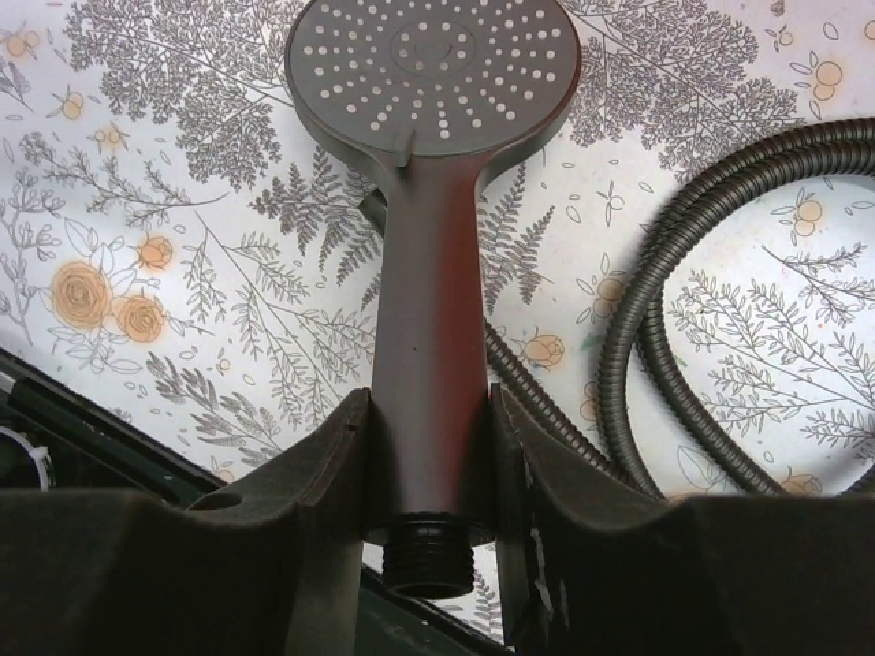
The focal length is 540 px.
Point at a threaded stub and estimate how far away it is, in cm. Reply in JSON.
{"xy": [427, 554], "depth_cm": 11.5}
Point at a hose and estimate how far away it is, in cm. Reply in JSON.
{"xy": [827, 149], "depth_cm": 22.2}
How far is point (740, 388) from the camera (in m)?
0.259
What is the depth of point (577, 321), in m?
0.267
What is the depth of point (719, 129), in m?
0.247
